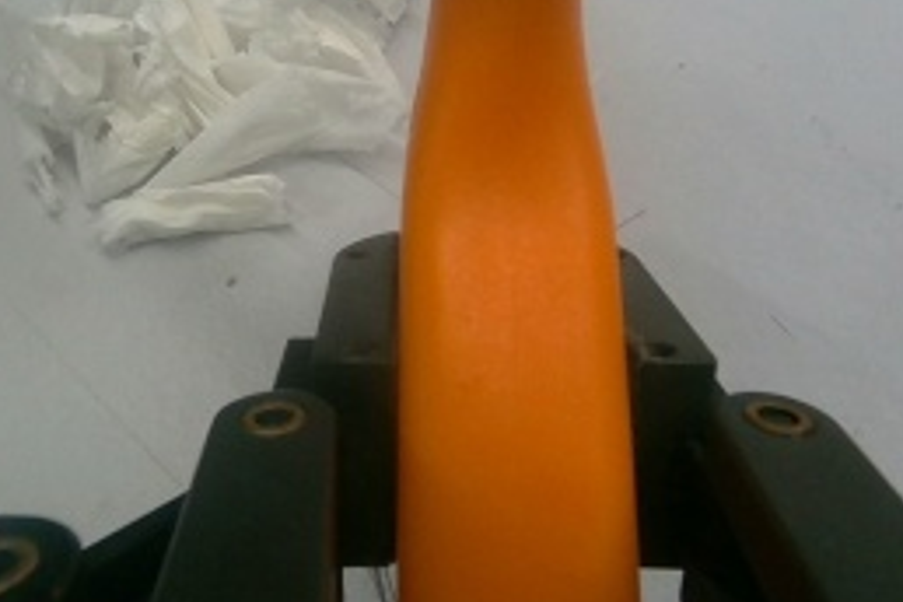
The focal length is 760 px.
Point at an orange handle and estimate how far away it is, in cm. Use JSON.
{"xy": [519, 579], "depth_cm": 6.7}
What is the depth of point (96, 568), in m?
0.063
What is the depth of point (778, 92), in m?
0.211
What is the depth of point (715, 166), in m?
0.202
